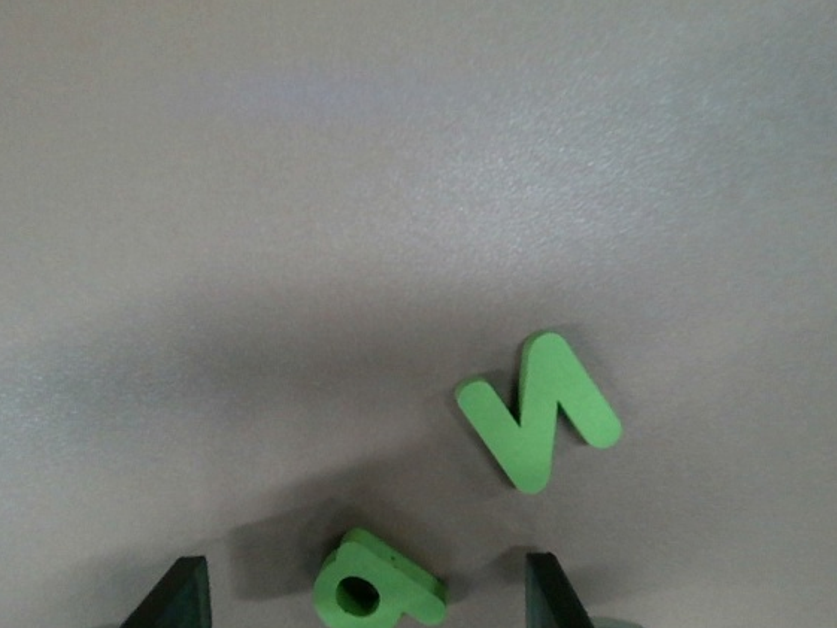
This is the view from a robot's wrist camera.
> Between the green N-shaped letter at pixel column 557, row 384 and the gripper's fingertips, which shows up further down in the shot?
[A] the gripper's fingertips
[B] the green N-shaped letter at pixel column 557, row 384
A
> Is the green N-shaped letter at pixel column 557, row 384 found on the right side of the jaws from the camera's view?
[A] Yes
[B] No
A
